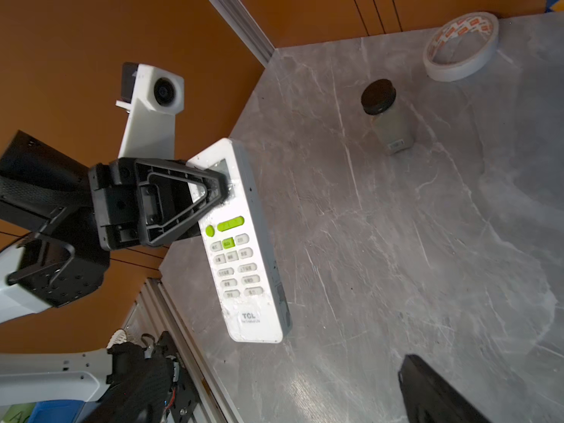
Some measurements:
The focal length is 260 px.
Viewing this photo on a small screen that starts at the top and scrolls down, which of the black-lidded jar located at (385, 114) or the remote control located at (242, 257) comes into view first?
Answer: the black-lidded jar
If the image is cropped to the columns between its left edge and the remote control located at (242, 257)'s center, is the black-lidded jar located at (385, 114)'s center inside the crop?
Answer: no
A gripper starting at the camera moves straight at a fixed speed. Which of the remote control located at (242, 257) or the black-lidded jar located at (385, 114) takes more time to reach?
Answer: the black-lidded jar
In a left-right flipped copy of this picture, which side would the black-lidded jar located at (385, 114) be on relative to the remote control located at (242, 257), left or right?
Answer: left
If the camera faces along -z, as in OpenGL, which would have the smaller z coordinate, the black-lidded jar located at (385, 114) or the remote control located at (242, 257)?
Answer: the black-lidded jar
